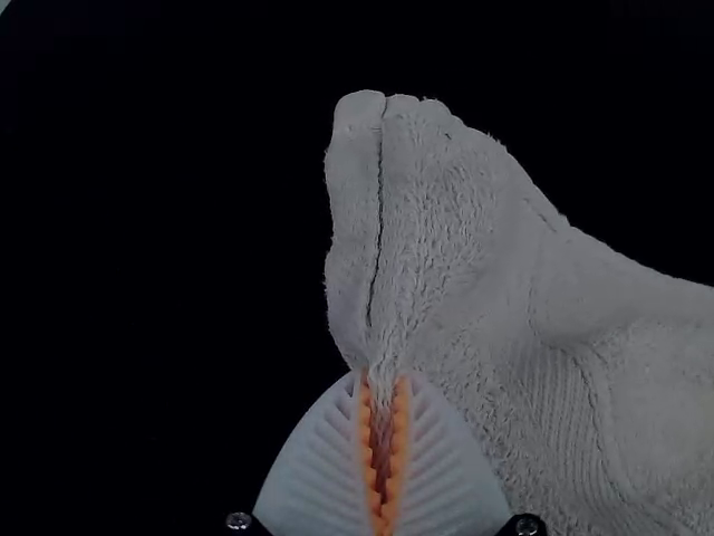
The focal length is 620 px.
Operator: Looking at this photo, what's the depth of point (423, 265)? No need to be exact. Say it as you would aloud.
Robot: Fifteen centimetres
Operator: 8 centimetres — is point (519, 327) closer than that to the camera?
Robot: No
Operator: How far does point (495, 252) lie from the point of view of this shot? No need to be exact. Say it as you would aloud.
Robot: Fifteen centimetres
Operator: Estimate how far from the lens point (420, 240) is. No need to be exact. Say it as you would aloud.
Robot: Fifteen centimetres
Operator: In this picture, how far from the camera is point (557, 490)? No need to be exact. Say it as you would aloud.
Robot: Fourteen centimetres
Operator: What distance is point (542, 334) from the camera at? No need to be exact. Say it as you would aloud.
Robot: Fifteen centimetres
